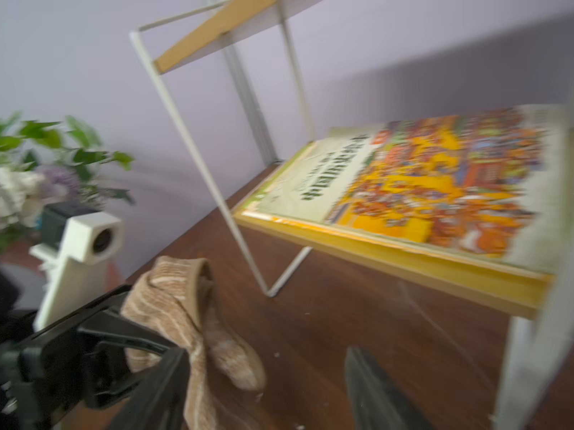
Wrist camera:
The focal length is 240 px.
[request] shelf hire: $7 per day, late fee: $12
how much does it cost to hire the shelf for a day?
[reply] it costs $7 per day to hire the shelf.
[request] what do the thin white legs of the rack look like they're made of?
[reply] painted metal
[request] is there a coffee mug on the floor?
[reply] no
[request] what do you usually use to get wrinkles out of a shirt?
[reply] an iron
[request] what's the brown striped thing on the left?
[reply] a piece of cloth
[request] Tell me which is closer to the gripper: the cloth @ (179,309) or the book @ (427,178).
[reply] cloth
